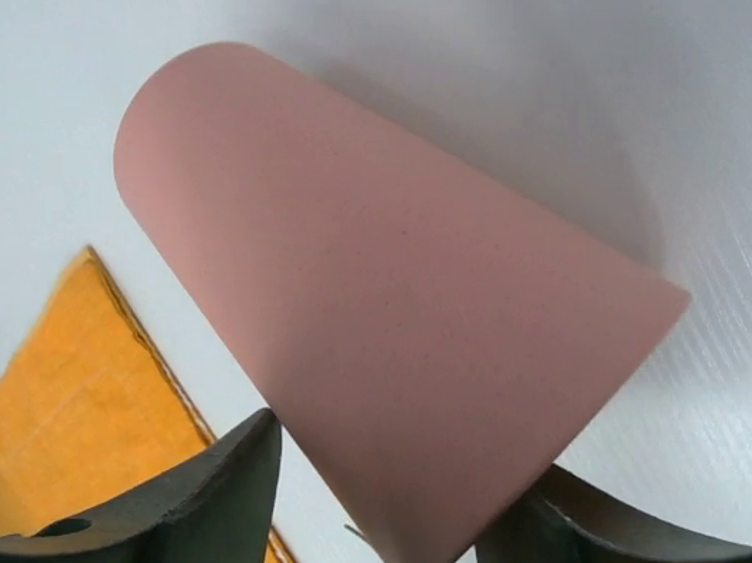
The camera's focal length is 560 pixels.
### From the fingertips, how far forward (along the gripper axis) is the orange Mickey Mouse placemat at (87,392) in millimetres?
112 mm.

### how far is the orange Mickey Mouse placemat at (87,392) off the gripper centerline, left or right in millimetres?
Left: 175 mm.

